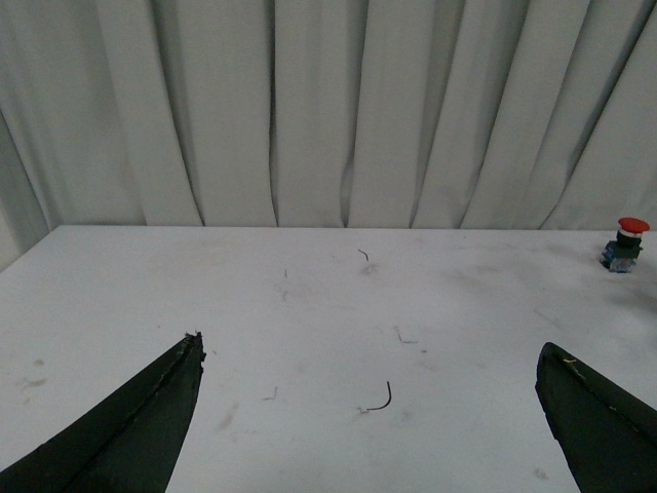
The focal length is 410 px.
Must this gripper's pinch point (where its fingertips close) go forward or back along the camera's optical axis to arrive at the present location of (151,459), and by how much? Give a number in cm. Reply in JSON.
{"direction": "back", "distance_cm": 2.4}

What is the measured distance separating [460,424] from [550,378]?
12.51 inches

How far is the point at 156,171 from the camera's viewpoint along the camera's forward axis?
24.23 inches

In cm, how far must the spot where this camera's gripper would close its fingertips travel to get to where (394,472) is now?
28.7

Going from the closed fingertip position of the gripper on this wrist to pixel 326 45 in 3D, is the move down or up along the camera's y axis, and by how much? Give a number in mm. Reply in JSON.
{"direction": "up", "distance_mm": 288}

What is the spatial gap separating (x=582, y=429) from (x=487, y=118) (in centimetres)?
58.4

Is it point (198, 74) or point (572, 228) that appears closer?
point (198, 74)

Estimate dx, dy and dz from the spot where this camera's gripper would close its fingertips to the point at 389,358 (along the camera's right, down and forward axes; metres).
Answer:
(0.057, 0.095, 0.345)

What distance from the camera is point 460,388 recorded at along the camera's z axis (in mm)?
413

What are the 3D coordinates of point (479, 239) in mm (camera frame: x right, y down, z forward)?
(250, -21, 677)

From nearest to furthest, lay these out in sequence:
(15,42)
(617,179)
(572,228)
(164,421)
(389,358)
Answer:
(164,421) → (389,358) → (15,42) → (617,179) → (572,228)

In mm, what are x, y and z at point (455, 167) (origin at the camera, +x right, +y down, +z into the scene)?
(194, -130, 628)

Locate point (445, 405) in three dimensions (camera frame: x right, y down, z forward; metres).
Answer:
(0.112, 0.148, 0.395)

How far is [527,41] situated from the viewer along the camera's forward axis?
0.516m

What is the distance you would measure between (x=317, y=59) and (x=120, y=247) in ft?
1.327

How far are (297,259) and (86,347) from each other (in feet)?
0.954

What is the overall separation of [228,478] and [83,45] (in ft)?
1.759

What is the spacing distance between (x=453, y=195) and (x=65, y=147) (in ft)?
1.947

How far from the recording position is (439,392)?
1.340ft

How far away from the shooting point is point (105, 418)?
7.0 centimetres

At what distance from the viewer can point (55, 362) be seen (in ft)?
1.407

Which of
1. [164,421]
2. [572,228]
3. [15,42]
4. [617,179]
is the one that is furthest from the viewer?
[572,228]

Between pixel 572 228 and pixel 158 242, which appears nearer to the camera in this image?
pixel 158 242

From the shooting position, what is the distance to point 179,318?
0.494 m

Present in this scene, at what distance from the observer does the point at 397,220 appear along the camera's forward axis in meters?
0.688

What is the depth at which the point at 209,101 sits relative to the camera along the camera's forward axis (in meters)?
0.561

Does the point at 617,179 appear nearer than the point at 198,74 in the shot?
No
